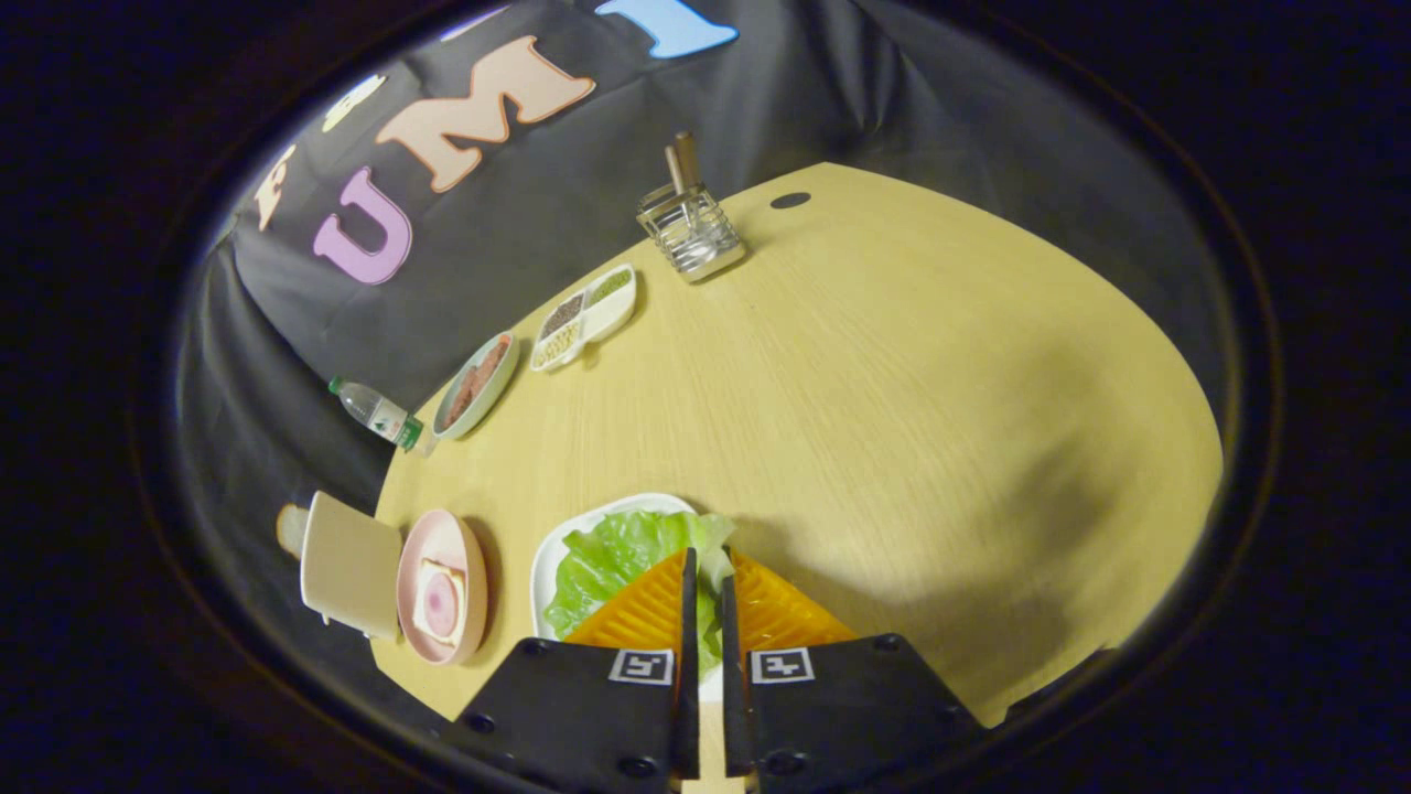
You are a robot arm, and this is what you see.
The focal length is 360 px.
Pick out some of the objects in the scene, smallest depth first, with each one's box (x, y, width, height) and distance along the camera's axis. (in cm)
- white divided dish: [530, 493, 193, 209], 21.4 cm
- pink oval plate: [397, 509, 90, 156], 28.6 cm
- metal wire utensil holder: [637, 132, 110, 150], 31.9 cm
- white divided dish: [530, 264, 108, 108], 38.1 cm

